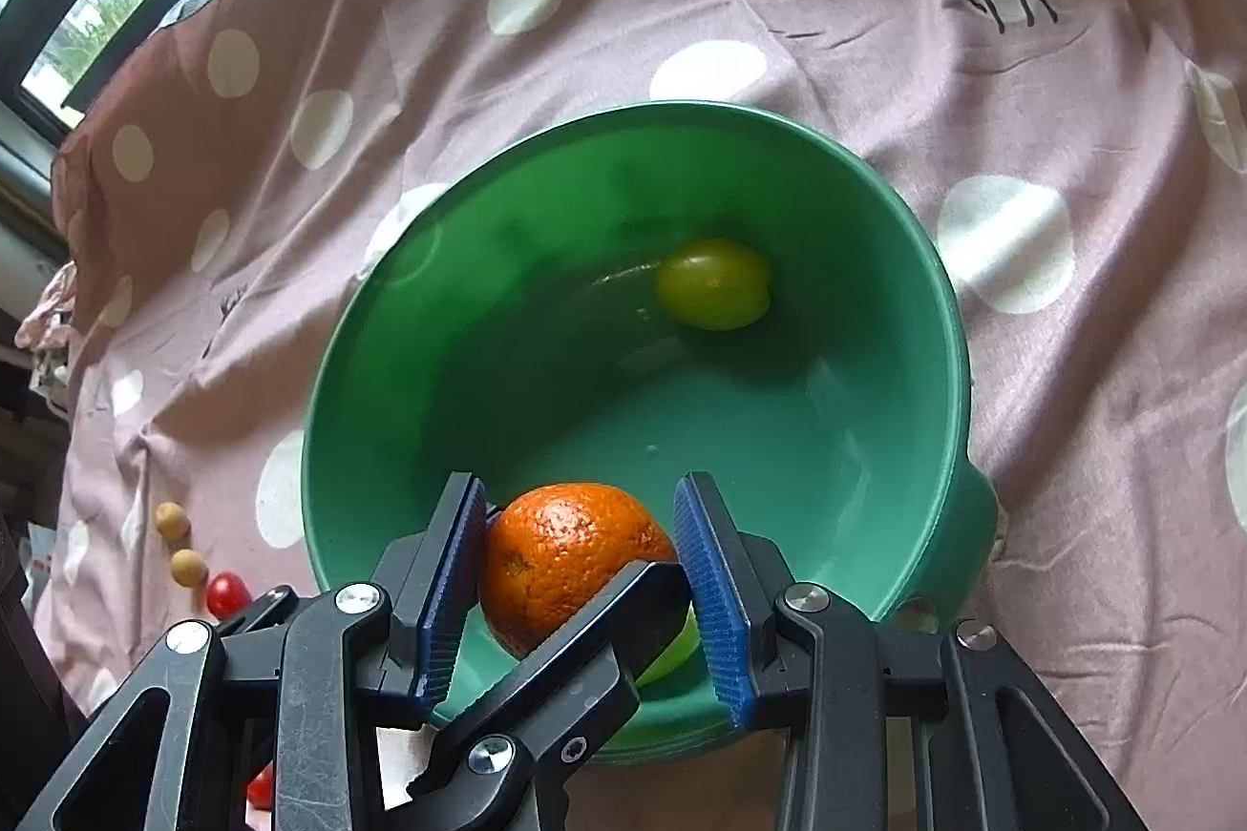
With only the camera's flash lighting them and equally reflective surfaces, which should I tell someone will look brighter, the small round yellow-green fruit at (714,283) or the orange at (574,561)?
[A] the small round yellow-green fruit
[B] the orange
[B]

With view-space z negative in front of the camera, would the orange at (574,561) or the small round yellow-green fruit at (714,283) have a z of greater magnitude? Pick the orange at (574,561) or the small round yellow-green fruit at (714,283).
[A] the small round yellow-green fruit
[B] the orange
[A]

